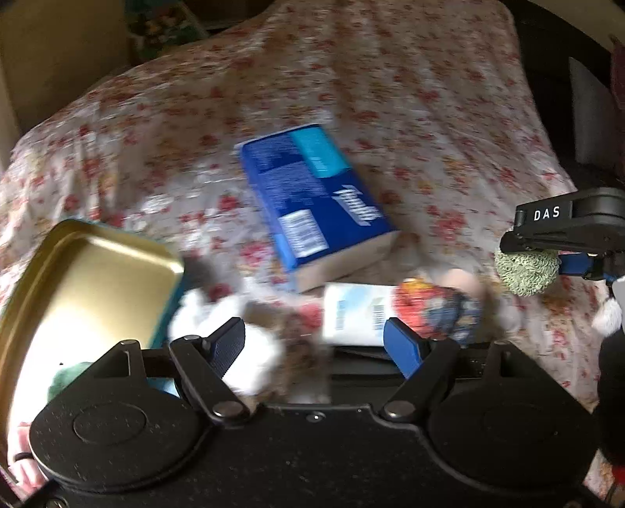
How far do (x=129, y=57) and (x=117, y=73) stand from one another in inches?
3.59

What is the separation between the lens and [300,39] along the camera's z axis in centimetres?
50.2

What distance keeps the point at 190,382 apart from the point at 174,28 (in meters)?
0.89

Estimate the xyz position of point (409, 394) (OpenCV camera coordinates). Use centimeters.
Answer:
(2.4, 3.5, 6.5)

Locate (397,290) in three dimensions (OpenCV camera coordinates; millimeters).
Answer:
(60, 26, 208)

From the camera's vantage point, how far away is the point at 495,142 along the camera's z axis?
43.6 centimetres

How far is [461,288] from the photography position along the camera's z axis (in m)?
0.21

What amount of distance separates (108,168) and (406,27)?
0.74 m

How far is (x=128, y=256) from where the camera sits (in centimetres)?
26.1

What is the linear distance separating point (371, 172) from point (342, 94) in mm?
205

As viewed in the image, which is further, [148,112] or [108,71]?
[108,71]

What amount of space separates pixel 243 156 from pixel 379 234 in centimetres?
15.2

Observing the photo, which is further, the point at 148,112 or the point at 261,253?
the point at 148,112

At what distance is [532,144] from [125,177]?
0.70m

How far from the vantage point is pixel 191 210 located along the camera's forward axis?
29.8 centimetres

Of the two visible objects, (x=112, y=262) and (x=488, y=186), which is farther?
(x=488, y=186)

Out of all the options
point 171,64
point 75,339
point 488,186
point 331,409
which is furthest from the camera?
point 171,64

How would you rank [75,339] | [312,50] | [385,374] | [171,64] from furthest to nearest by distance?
[312,50] > [171,64] > [75,339] > [385,374]

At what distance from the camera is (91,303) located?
22.5 centimetres

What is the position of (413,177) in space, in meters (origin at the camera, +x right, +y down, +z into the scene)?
(0.123, -0.098, 0.346)

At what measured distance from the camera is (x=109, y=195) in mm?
279

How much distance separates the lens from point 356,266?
0.26 metres

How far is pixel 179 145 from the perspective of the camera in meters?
0.33
